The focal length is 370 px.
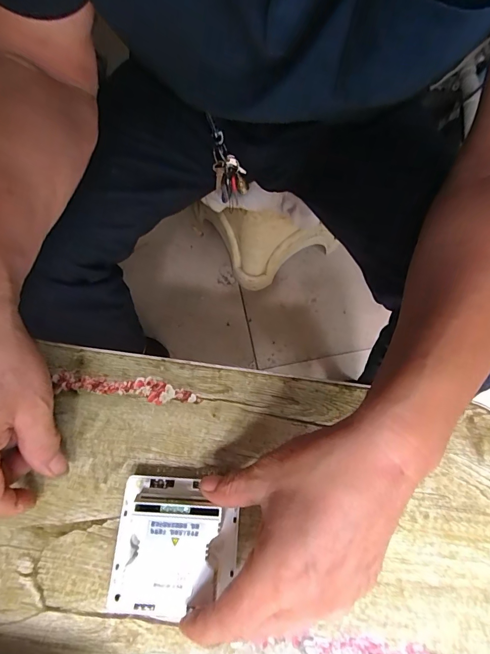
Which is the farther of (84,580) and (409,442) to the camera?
(84,580)

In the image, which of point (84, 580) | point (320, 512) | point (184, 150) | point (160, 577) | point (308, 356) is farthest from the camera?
point (308, 356)

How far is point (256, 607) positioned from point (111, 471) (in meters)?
0.16

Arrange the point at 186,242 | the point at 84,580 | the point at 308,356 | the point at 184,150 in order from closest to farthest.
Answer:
the point at 84,580 < the point at 184,150 < the point at 308,356 < the point at 186,242

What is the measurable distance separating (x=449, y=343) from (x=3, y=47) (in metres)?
0.39

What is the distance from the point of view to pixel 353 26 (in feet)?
0.80

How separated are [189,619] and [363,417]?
0.16 metres

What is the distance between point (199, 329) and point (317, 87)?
1.998ft

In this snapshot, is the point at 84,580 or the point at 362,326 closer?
the point at 84,580

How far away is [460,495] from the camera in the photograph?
0.30 m

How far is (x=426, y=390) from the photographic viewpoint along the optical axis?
0.665 ft

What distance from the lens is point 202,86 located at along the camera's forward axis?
1.119 ft

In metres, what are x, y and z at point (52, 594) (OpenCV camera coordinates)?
(-0.138, 0.192, 0.267)

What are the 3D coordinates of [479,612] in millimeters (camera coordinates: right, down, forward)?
(171, 208, 271)

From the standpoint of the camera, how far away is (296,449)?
0.699 feet

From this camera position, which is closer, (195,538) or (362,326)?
(195,538)

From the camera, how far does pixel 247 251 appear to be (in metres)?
0.79

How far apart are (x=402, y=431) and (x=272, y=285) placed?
2.324 ft

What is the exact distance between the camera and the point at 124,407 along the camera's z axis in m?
0.32

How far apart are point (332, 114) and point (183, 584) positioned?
0.39 metres

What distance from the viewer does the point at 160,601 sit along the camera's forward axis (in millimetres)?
239

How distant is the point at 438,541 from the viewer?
28.6 cm

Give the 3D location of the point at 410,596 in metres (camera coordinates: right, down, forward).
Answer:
(0.121, 0.197, 0.272)
